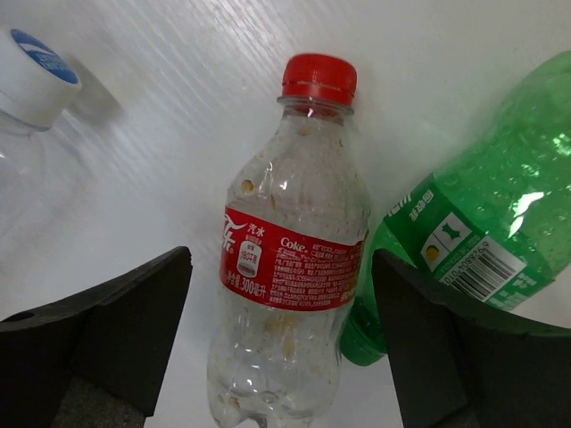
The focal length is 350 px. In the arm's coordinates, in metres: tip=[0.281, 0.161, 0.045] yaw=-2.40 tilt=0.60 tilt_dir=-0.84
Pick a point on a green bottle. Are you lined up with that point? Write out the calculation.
Green bottle: pixel (484, 225)
Spot straight below the gripper: (279, 256)
Error right in the picture ≈ 0.073 m
Error up in the picture ≈ 0.021 m
Picture right, in the arm's axes = (cos(yaw), sin(yaw)) = (cos(-2.40), sin(-2.40)) = (-0.737, -0.675)
Picture up, in the arm's axes = (-sin(yaw), cos(yaw)) = (0.675, -0.737)
Move = error right × picture right + error up × picture up = 0.073 × (-0.737, -0.675) + 0.021 × (0.675, -0.737) = (-0.040, -0.065) m
Goal = tip + move = (0.281, 0.161) + (-0.040, -0.065) = (0.241, 0.096) m
Distance to move = √((-0.040)² + (-0.065)²) = 0.076 m
Lined up (within 0.02 m)? 0.076 ≥ 0.02, so no
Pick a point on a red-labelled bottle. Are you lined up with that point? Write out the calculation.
Red-labelled bottle: pixel (298, 205)
Spot straight below the gripper: (279, 256)
Error right in the picture ≈ 0.008 m
Error up in the picture ≈ 0.027 m
Picture right, in the arm's axes = (cos(yaw), sin(yaw)) = (cos(-2.40), sin(-2.40)) = (-0.737, -0.675)
Picture up, in the arm's axes = (-sin(yaw), cos(yaw)) = (0.675, -0.737)
Move = error right × picture right + error up × picture up = 0.008 × (-0.737, -0.675) + 0.027 × (0.675, -0.737) = (0.012, -0.025) m
Goal = tip + move = (0.281, 0.161) + (0.012, -0.025) = (0.293, 0.136) m
Distance to move = √(0.012² + (-0.025)²) = 0.028 m
Lined up (within 0.02 m)? 0.028 ≥ 0.02, so no
